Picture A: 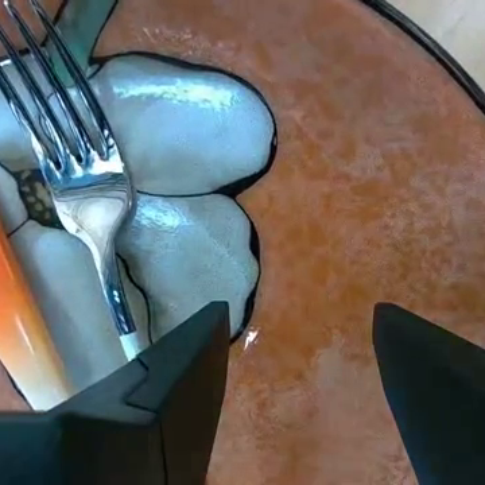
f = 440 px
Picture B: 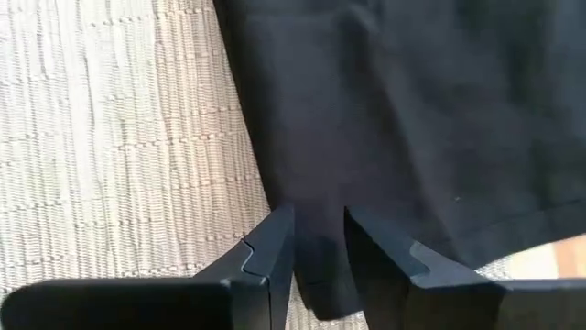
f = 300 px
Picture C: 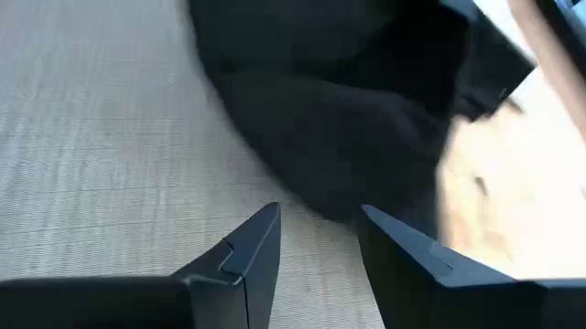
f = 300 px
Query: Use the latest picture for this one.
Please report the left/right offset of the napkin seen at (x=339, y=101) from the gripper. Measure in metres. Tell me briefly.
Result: My estimate is 0.024 m to the right.
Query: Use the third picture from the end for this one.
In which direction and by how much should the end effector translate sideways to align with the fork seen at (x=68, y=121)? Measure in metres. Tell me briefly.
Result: It's 0.061 m to the left.
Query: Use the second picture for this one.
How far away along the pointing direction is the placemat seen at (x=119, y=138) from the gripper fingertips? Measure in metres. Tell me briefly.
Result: 0.029 m forward.
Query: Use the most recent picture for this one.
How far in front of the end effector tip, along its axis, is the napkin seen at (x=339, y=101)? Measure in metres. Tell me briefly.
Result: The napkin seen at (x=339, y=101): 0.137 m.
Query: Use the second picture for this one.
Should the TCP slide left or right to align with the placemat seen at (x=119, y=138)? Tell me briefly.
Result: Left for the placemat seen at (x=119, y=138).
